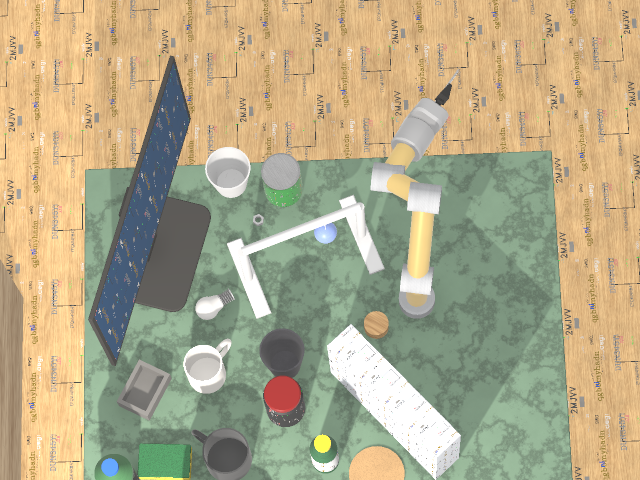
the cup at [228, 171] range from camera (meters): 4.30
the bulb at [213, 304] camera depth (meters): 4.18
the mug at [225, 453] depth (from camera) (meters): 4.13
